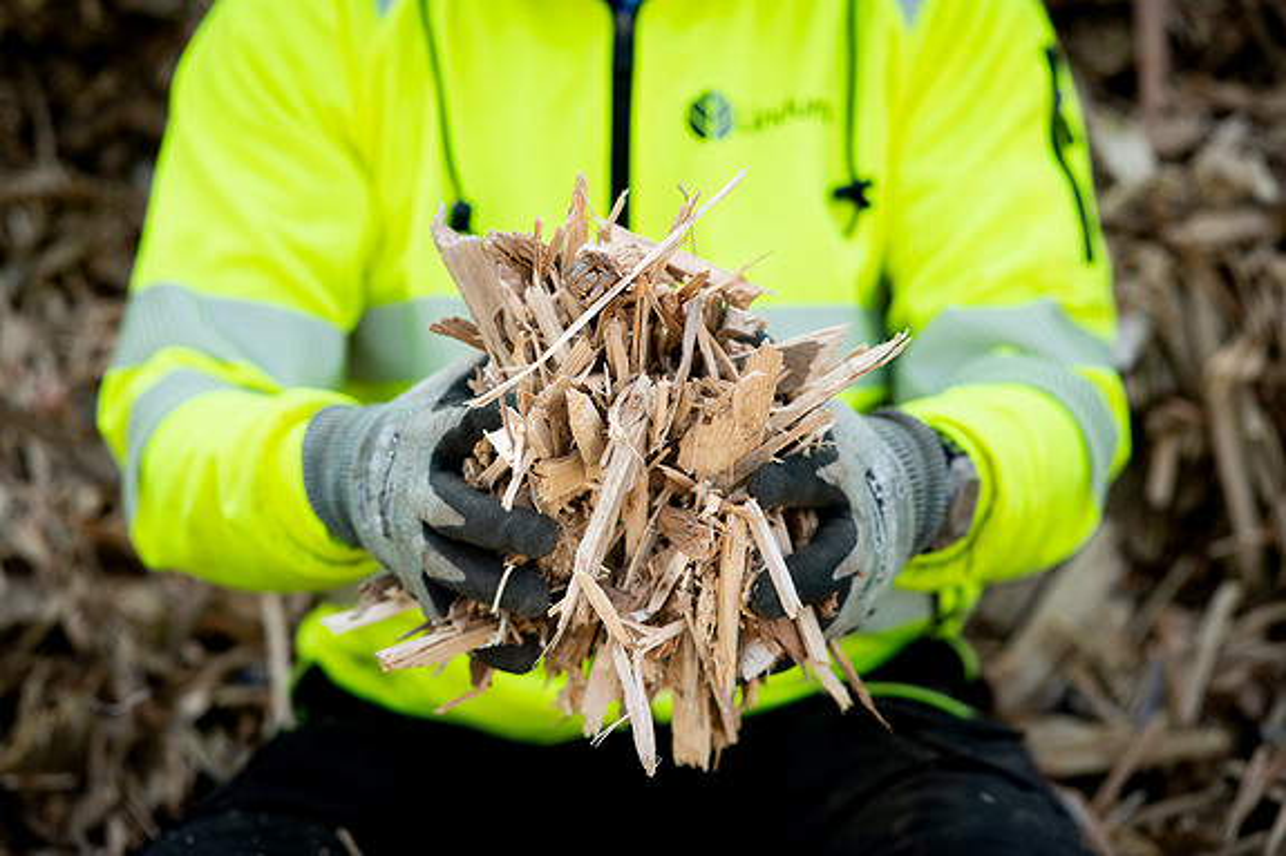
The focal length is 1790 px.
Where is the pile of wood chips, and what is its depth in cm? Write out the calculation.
Pixel: (640, 472)
Edge pixels: (582, 177), (703, 767)
Span in the image = √((703 - 582)² + (767 - 177)²) = 602 px
Physical span ≈ 32.8 cm
Distance from the camera = focal length · physical span / span in the image = 1790 · 32.8 / 602 = 97.5 cm
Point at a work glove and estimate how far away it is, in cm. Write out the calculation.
Pixel: (428, 503)
Edge pixels: (345, 405), (537, 658)
Span in the image = √((537 - 345)² + (658 - 405)²) = 318 px
Physical span ≈ 18.2 cm
Distance from the camera = focal length · physical span / span in the image = 1790 · 18.2 / 318 = 102.4 cm
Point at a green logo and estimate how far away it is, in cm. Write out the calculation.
Pixel: (752, 117)
Edge pixels: (687, 119), (833, 110)
Span in the image = √((833 - 687)² + (119 - 110)²) = 146 px
Physical span ≈ 10.0 cm
Distance from the camera = focal length · physical span / span in the image = 1790 · 10.0 / 146 = 122.6 cm
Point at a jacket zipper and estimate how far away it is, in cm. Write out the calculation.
Pixel: (1058, 150)
Edge pixels: (1047, 50), (1088, 262)
Span in the image = √((1088 - 1047)² + (262 - 50)²) = 216 px
Physical span ≈ 15.3 cm
Distance from the camera = focal length · physical span / span in the image = 1790 · 15.3 / 216 = 126.8 cm
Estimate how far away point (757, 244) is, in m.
1.21
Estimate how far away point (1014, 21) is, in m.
1.26
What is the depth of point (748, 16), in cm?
123.8
